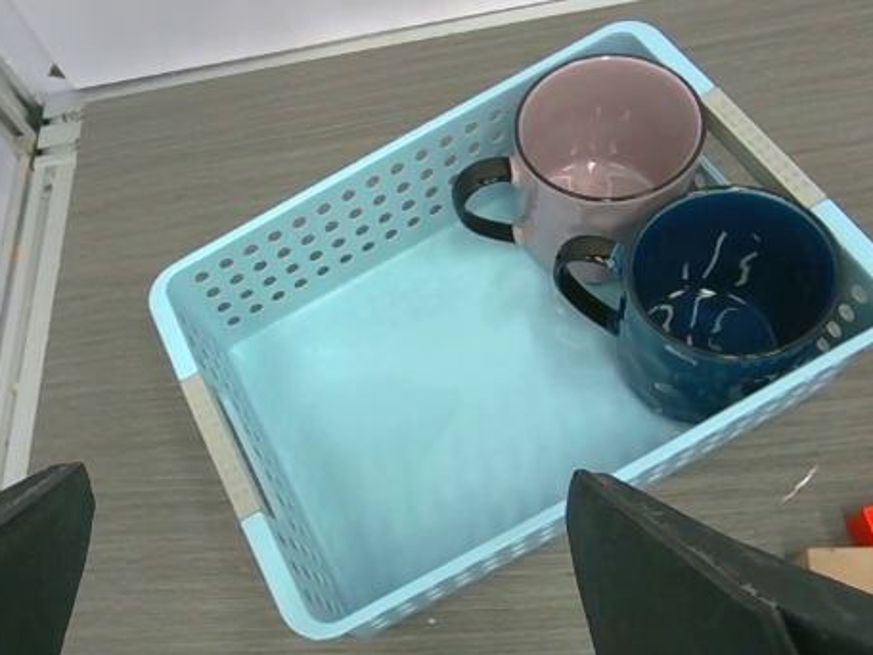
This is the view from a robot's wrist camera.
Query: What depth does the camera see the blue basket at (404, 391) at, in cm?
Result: around 46 centimeters
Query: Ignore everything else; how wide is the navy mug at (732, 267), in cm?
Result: around 10 centimeters
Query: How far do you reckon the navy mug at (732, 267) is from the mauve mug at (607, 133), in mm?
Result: around 94 millimeters
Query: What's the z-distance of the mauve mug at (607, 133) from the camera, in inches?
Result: around 17 inches
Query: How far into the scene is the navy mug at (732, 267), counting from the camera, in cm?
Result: around 41 centimeters
